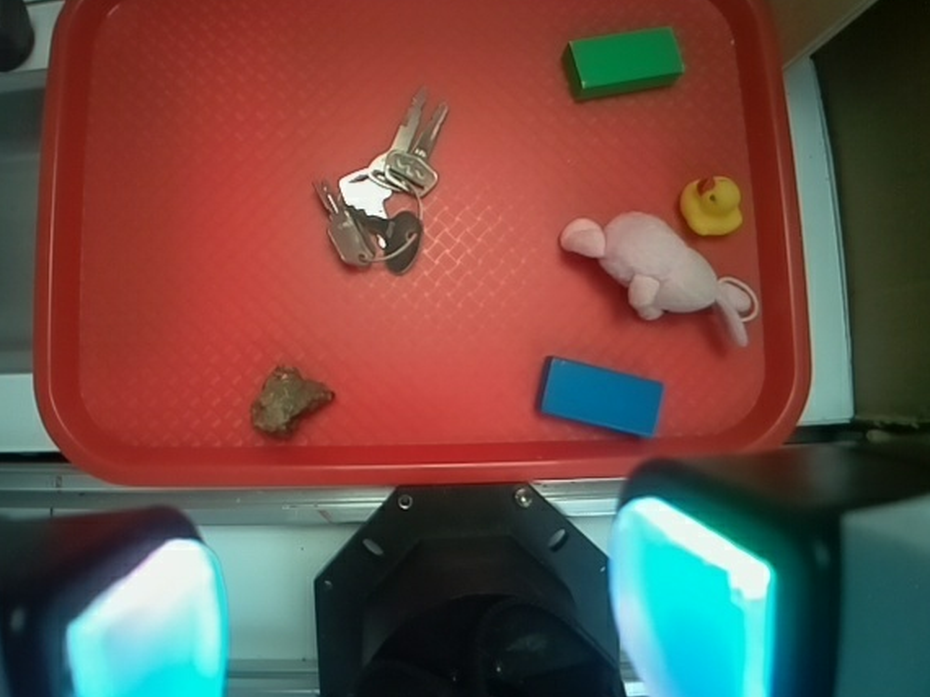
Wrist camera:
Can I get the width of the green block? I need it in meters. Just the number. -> 0.033
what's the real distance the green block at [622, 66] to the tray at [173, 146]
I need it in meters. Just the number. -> 0.253
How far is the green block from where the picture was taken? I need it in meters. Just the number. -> 0.289
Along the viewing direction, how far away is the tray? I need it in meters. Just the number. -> 0.294
